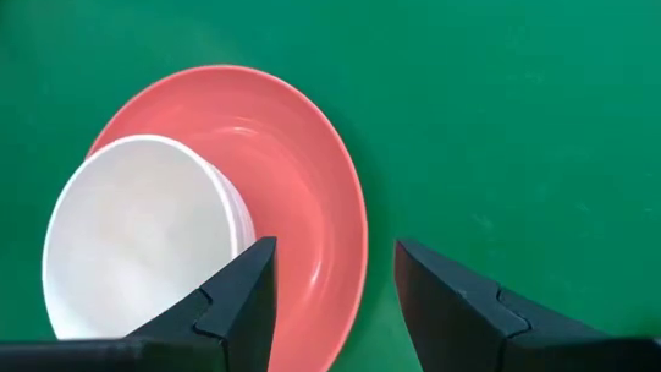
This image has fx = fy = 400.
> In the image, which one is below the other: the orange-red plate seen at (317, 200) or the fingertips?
The fingertips
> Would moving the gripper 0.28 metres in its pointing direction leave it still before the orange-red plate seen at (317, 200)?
No
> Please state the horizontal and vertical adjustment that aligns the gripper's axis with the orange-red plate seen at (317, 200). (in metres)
Left: 0.005 metres and down: 0.044 metres
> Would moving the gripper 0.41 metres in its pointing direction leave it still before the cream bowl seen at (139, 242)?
No
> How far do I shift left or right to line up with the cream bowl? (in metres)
Left: 0.135 metres
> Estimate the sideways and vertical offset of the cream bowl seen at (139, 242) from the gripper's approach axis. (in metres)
Left: 0.135 metres and down: 0.085 metres
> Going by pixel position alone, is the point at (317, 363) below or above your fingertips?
Below
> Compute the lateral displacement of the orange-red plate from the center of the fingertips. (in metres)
Left: 0.005 metres
